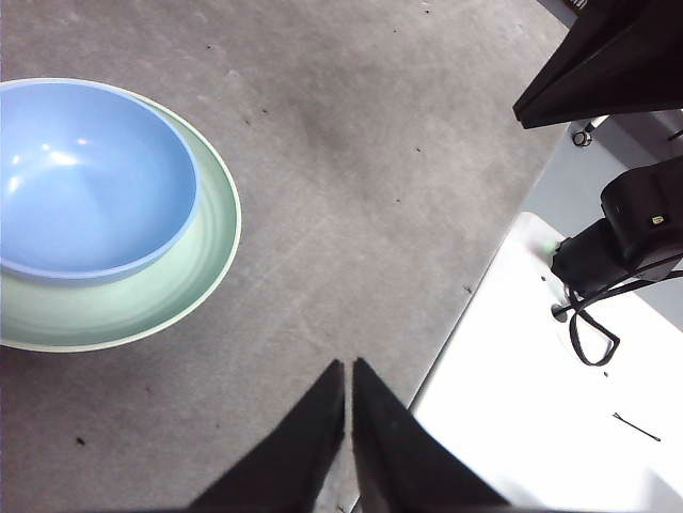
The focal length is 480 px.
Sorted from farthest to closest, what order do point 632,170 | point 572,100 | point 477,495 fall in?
point 632,170, point 572,100, point 477,495

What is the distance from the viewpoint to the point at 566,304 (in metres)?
0.486

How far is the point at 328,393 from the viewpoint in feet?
0.332

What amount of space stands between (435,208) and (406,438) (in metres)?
0.411

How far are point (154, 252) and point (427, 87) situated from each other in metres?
0.406

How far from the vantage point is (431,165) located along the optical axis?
20.05 inches

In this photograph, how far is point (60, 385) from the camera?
0.907 feet

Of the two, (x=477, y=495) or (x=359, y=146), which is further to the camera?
(x=359, y=146)

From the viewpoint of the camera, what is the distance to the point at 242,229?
14.80 inches

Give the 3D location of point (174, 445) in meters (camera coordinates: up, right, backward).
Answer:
(-0.110, -0.103, -0.286)

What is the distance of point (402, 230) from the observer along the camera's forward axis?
0.447m

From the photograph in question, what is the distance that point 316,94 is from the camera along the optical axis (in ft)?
1.577

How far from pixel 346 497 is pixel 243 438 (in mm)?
77

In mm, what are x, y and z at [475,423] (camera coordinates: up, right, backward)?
(-130, 98, -380)

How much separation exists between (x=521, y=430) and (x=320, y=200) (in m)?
0.252

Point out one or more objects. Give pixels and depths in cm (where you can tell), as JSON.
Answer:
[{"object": "white panel", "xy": [511, 405], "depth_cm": 40.2}, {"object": "looped black cable", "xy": [588, 337]}]

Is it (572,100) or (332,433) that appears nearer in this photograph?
(332,433)

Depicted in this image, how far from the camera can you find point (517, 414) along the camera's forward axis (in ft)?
1.315
